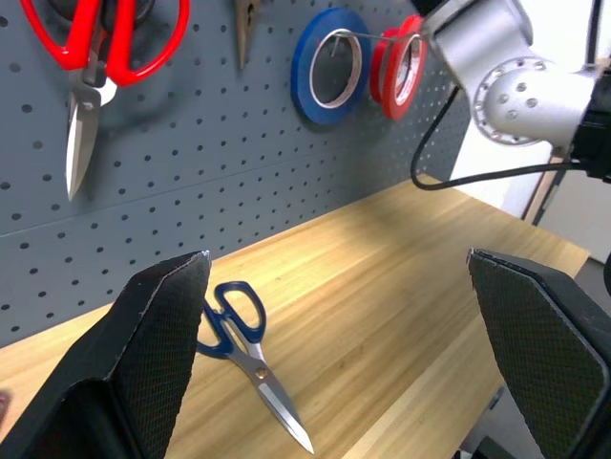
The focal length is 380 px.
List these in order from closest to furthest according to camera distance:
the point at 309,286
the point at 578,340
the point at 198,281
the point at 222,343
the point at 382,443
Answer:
the point at 578,340
the point at 198,281
the point at 382,443
the point at 222,343
the point at 309,286

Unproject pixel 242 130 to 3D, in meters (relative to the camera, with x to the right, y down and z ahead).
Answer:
(-0.060, -0.097, 0.365)

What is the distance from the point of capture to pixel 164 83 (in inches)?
11.40

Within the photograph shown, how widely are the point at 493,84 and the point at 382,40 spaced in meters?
0.19

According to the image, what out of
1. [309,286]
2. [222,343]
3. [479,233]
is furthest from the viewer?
[479,233]

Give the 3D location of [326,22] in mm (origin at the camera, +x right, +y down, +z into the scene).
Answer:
(23, -199, 357)

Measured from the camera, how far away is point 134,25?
0.731 ft

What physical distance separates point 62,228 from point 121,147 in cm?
8.1

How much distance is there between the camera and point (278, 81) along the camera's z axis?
36.5 cm

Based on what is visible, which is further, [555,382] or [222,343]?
[222,343]

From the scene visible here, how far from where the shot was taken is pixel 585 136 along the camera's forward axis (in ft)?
0.79

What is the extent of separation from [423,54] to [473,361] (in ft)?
1.17

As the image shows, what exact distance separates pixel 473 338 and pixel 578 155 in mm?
198

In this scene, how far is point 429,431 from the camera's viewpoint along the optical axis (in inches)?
11.28

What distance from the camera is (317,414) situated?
289 millimetres

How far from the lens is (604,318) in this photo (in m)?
0.07

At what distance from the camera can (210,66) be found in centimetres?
30.8

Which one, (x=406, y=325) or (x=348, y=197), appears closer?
(x=406, y=325)

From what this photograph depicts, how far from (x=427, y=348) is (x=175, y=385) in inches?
12.63

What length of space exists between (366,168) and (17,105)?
16.67 inches

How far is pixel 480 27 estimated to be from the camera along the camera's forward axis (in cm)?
24.8

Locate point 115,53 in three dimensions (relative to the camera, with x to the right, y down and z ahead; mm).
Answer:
(-112, -106, 222)

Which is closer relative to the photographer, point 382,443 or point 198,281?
point 198,281
